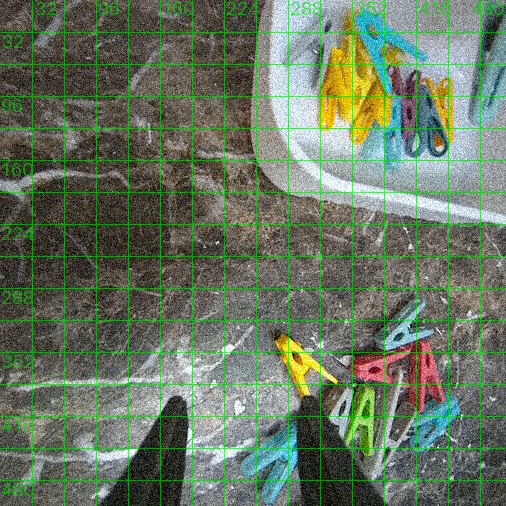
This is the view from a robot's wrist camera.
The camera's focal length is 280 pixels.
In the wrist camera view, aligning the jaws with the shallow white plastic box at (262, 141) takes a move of 0.5in right and 2.7in up.
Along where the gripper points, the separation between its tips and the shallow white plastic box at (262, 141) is 4.6in.
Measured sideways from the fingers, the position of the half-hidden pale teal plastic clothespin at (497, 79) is 5.9in right.
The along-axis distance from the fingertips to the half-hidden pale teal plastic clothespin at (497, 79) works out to 5.0in.
